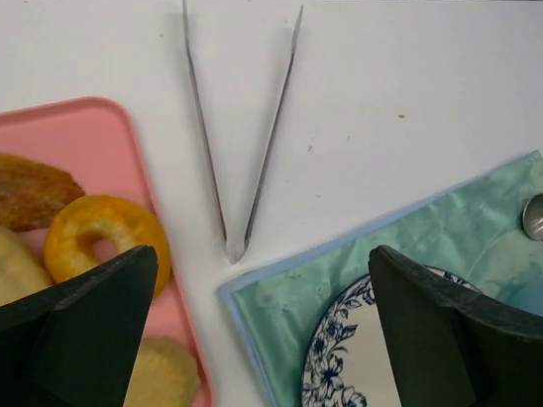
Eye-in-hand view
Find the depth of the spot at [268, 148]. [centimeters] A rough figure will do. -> about 38 centimeters
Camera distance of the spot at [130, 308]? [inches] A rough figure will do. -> about 5 inches
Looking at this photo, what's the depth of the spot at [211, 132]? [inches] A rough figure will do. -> about 15 inches
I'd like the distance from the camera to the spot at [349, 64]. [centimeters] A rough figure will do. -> about 43 centimeters
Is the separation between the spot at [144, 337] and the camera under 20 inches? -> yes
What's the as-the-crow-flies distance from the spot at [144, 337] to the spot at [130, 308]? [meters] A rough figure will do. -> about 0.21 meters
